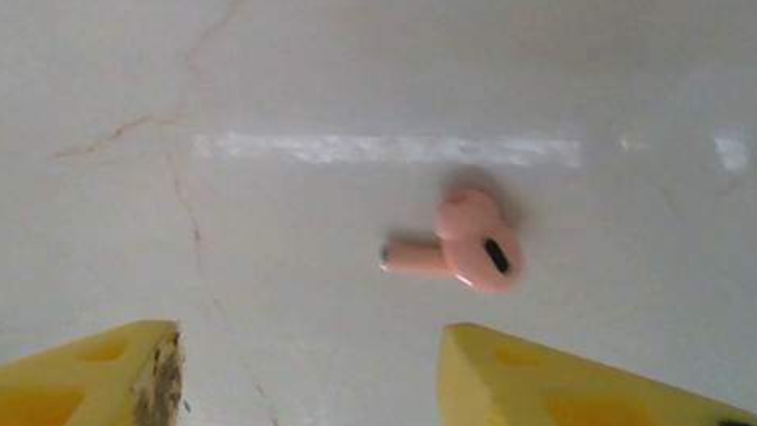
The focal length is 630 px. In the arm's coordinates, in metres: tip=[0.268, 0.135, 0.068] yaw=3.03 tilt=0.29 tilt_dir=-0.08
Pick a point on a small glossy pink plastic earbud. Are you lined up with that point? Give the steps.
Small glossy pink plastic earbud: at (481, 249)
Where the gripper would land: (381, 165)
Gap right in the picture ~ 0.023 m
Gap up in the picture ~ -0.010 m
Picture right, in the arm's axes = (cos(yaw), sin(yaw)) = (cos(3.03), sin(3.03)) = (-0.994, 0.111)
Picture up, in the arm's axes = (-sin(yaw), cos(yaw)) = (-0.111, -0.994)
Move = gap right * picture right + gap up * picture up = 0.023 * (-0.994, 0.111) + (-0.010) * (-0.111, -0.994) = (-0.022, 0.012) m
New position = tip + move = (0.268, 0.135) + (-0.022, 0.012) = (0.246, 0.147) m
Length of the move = sqrt((-0.022)**2 + 0.012**2) = 0.025 m
Lined up (within 0.02 m)? 0.025 >= 0.02, so no
